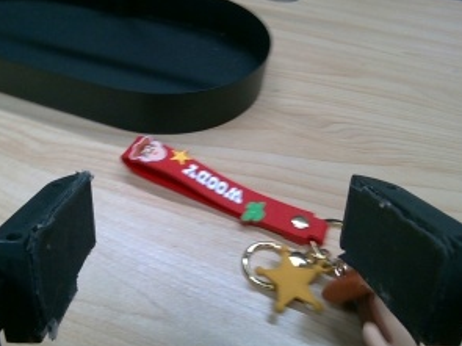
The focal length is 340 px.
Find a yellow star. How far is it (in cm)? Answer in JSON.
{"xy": [292, 279], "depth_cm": 14.3}
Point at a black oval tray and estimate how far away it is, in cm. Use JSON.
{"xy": [144, 61], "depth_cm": 26.2}
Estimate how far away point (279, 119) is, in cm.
22.5
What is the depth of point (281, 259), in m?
0.153
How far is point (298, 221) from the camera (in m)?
0.163
